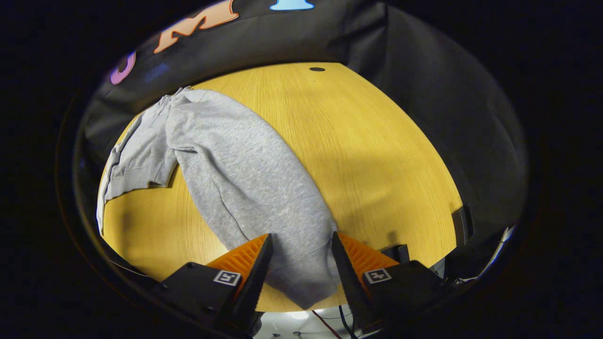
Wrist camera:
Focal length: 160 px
**distance point (218, 208) and point (210, 164)
Report lengths in mm.**
71 mm.

**What's the camera's distance to point (405, 196), in mm?**
169 mm.

**Relative to the camera, is point (218, 208) nearer than point (309, 117)? Return a boolean.**
True

**Relative to the camera, is point (210, 164) farther off than point (324, 100)? Return a boolean.**
False

**Distance of point (294, 161) relative to point (324, 100), in mm?**
198 mm.

